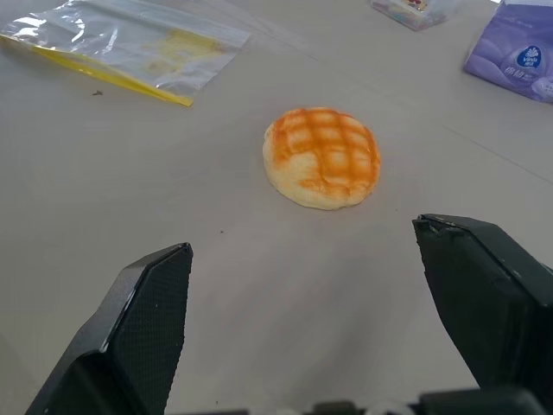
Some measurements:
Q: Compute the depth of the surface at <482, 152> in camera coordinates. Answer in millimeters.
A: 321
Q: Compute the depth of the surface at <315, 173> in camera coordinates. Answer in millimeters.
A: 233
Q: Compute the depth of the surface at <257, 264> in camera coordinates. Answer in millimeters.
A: 210
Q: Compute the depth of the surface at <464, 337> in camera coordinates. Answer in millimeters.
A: 76
